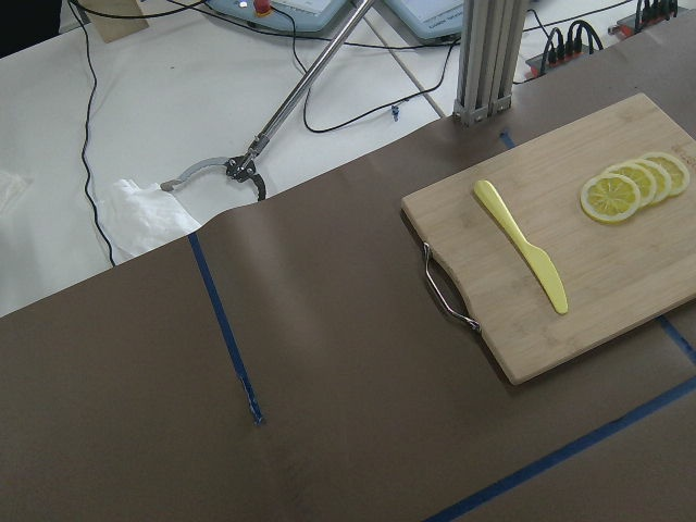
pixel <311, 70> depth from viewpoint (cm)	82.9
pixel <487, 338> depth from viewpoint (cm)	50.0
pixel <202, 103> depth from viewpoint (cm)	89.1
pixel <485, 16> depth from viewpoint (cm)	53.4
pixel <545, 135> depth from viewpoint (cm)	60.9
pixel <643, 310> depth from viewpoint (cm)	48.9
